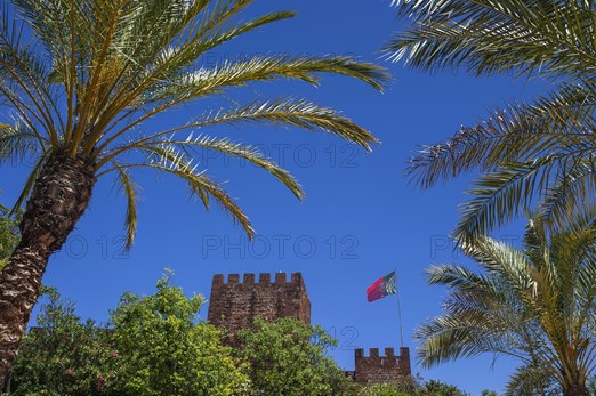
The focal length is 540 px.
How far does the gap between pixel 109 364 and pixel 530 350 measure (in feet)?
38.5

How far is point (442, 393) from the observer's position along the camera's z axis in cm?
2349

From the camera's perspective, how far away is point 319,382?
19.9 metres

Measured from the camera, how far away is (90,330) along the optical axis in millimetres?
17355

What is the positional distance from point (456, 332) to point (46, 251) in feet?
29.3

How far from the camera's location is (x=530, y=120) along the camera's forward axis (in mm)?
6487

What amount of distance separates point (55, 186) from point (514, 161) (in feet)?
18.6

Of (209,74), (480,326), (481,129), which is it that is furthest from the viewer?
(480,326)

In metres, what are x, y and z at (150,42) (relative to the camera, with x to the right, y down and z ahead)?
(-2.00, -2.11, 7.38)

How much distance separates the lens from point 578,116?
244 inches

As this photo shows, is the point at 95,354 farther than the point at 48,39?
Yes

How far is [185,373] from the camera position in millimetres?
14666

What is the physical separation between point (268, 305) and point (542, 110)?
22532mm

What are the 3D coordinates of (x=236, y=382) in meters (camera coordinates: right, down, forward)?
(-1.85, 5.62, 16.68)

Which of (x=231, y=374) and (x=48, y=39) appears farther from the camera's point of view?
(x=231, y=374)

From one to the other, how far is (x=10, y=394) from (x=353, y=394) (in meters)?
11.8

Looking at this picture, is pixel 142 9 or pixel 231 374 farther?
pixel 231 374

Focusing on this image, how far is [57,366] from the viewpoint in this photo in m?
15.9

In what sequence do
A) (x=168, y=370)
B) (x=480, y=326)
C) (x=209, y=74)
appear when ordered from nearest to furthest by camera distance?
(x=209, y=74), (x=480, y=326), (x=168, y=370)

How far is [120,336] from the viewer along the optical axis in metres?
15.9

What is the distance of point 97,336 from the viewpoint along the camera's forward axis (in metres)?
17.3

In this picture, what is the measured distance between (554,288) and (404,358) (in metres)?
18.4

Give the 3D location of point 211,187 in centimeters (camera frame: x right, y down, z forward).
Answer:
(-149, -18, 946)
